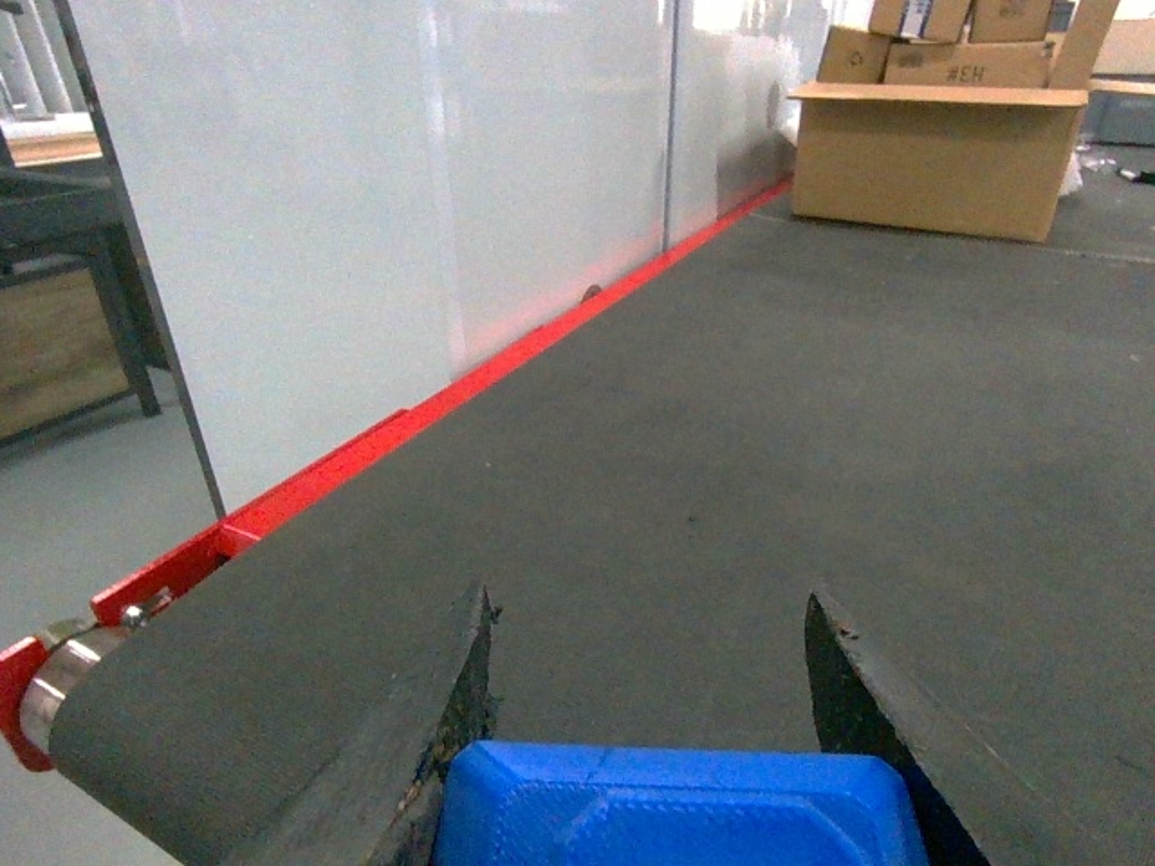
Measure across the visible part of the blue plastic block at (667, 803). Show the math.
Physical size ~ 4.3 cm
Edges: (444, 803), (908, 803)
Apparent size = 908 - 444 = 464 px
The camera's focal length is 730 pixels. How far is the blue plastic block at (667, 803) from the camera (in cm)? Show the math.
Depth = focal length * physical size / apparent size = 730 * 4.3 / 464 = 6.8 cm
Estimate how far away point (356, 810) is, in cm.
6.1
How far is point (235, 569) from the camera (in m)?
0.52
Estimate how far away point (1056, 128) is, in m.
1.23
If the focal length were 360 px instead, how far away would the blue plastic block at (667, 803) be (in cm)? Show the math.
Depth = focal length * physical size / apparent size = 360 * 4.3 / 464 = 3.3 cm
